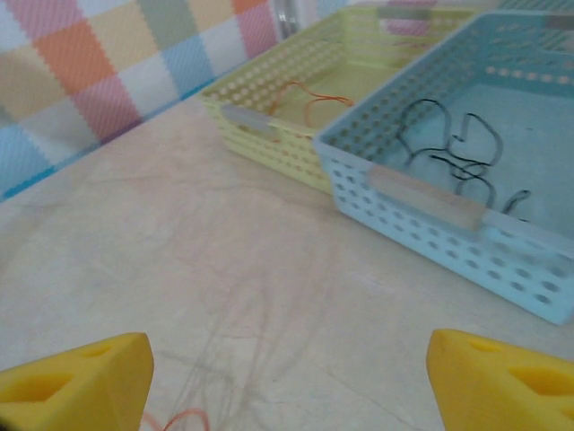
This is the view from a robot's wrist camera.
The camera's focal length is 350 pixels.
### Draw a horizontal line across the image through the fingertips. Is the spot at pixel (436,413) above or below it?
below

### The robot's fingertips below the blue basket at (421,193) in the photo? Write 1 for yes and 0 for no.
1

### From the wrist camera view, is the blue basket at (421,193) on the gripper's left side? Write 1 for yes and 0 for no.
0

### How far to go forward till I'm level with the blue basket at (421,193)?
5.3in

